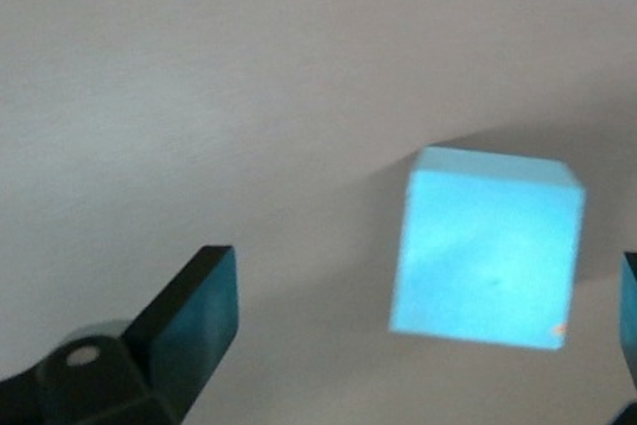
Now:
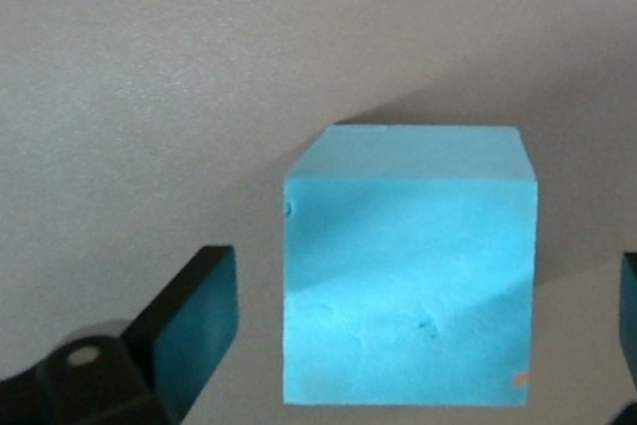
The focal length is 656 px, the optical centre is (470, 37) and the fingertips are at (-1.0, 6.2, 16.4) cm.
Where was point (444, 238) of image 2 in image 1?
[513, 223]
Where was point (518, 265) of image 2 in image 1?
[563, 246]
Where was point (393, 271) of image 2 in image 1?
[475, 243]
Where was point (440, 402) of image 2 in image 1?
[500, 340]
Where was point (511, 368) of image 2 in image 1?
[552, 320]
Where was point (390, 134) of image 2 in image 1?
[472, 155]
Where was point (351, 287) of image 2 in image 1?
[445, 252]
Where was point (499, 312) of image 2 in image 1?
[547, 279]
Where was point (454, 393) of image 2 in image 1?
[510, 335]
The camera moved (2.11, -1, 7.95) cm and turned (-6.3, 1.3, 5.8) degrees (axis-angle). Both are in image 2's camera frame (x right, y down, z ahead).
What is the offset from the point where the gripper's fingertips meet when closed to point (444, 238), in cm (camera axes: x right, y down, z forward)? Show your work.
In image 1: (513, 223)
Lens distortion: small
With the camera's turn undone = (513, 223) rotated by (6.3, -1.3, -5.8) degrees = (512, 143)
Parallax in y = 143 - 238 = -95 px
Pixels from centre = 143 - 37 = 106 px
Depth = (focal length * move down - pixels from centre * move ahead) / parallax = (656 * (-1) - 106 * 7.95) / (-95) = (-656 - 842.7) / (-95) = -1498.7 / (-95) = 15.8 cm
Right of the camera = (x - centre x) * depth / focal length = (444 - 470) * 15.8 / 656 = -0.6 cm
Down from the camera = (y - centre y) * depth / focal length = (238 - 37) * 15.8 / 656 = 4.8 cm
From the fingertips = (right, down, depth) - fingertips = (-0.6, 4.8, 15.8) - (-1.0, 6.2, 16.4) = (0.4, -1.4, -0.6) cm
Between the fingers? maybe
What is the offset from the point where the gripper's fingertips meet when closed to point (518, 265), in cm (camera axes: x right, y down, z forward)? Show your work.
In image 1: (563, 246)
Lens distortion: small
With the camera's turn undone = (563, 246) rotated by (6.3, -1.3, -5.8) degrees = (562, 159)
Parallax in y = 159 - 265 = -106 px
Pixels from centre = 159 - 37 = 122 px
Depth = (focal length * move down - pixels from centre * move ahead) / parallax = (656 * (-1) - 122 * 7.95) / (-106) = (-656 - 969.9) / (-106) = -1625.9 / (-106) = 15.3 cm
Right of the camera = (x - centre x) * depth / focal length = (518 - 470) * 15.3 / 656 = 1.1 cm
Down from the camera = (y - centre y) * depth / focal length = (265 - 37) * 15.3 / 656 = 5.3 cm
From the fingertips = (right, down, depth) - fingertips = (1.1, 5.3, 15.3) - (-1.0, 6.2, 16.4) = (2.1, -0.9, -1.1) cm
Between the fingers? maybe
